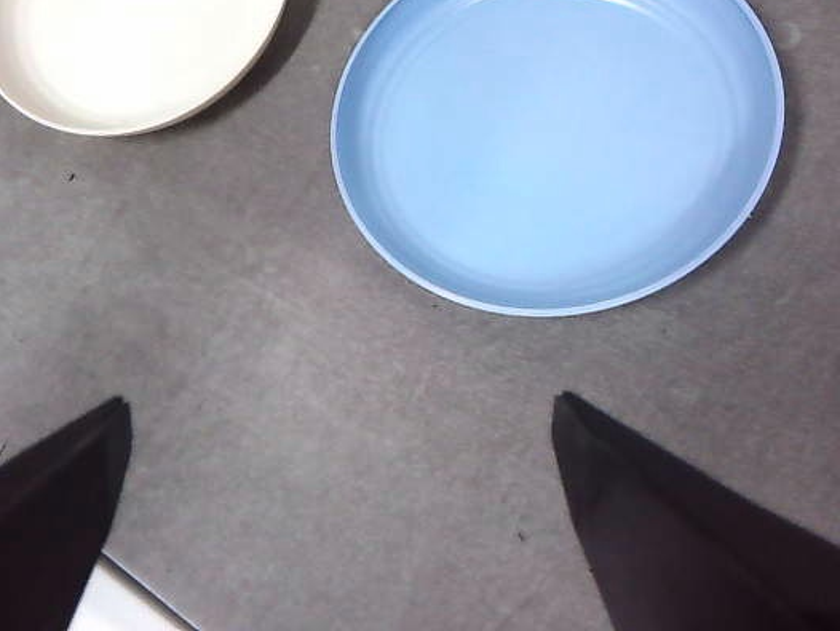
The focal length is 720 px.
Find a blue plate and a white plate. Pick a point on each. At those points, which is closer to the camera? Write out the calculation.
Blue plate: at (559, 122), depth ≈ 35.0 cm
White plate: at (138, 2), depth ≈ 45.3 cm
Depths: 35.0 < 45.3
Closer to the camera: blue plate
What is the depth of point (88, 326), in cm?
39.3
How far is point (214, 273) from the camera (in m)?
0.381
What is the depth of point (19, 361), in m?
0.397
